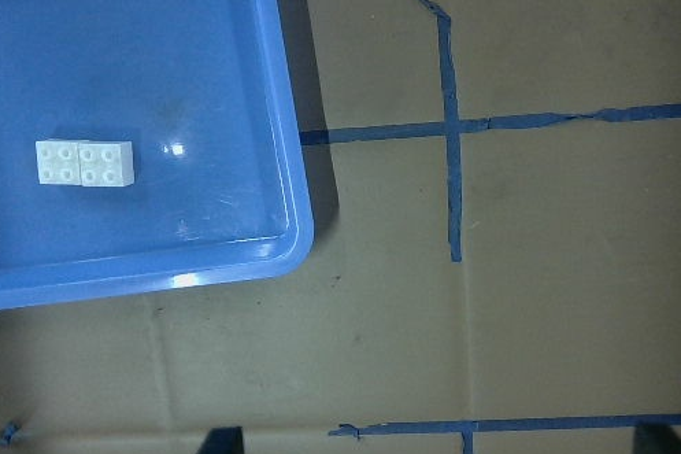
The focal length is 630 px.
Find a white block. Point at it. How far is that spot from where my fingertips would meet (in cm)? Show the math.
Where the fingertips would meet: pixel (436, 442), depth ≈ 16.0 cm
White block: pixel (106, 161), depth ≈ 46.9 cm
Forward = object depth - fingertip depth = 46.9 - 16.0 = 30.9 cm
Right of the fingertips ≈ -22.3 cm
Down from the fingertips ≈ -9.2 cm
Distance = √(forward² + right² + down²) = √(30.9² + (-22.3)² + (-9.2)²) = 39.2 cm
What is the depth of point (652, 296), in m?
0.473
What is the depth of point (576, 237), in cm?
46.9
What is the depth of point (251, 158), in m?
0.477
